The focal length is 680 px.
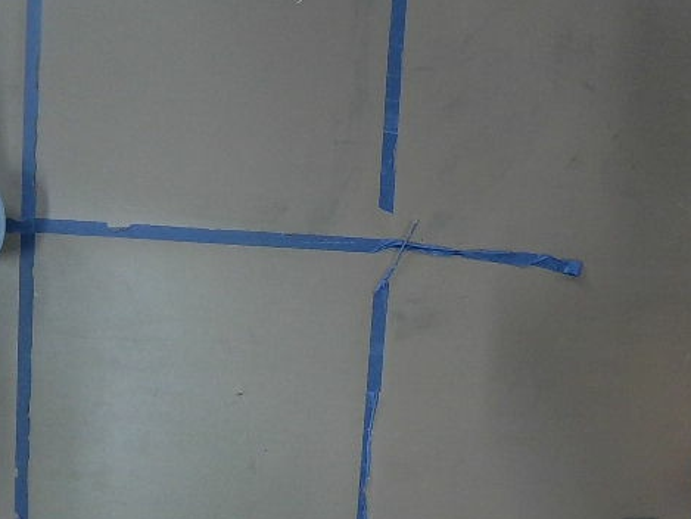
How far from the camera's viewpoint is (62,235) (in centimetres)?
47.0

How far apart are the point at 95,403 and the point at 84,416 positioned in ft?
0.040

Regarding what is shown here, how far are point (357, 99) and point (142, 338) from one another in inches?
8.62

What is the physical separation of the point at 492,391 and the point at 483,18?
0.250 meters

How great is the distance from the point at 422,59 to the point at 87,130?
0.750ft

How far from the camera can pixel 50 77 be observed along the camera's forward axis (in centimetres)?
46.5

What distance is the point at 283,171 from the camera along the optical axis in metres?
0.465

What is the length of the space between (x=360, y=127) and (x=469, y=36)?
3.67 inches

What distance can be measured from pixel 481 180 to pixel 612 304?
12.3 centimetres

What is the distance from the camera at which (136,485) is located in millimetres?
476

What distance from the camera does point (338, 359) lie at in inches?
18.49

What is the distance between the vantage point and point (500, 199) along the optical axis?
18.21 inches

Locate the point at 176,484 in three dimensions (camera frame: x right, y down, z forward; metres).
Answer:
(-0.119, 0.158, 0.476)

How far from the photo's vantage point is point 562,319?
18.31 inches

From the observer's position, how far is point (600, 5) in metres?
0.456

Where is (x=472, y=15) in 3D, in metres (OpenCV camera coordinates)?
(0.083, -0.160, 0.458)

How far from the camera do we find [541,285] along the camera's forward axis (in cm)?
46.4

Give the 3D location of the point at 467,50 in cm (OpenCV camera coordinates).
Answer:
(8.1, -13.8, 45.9)
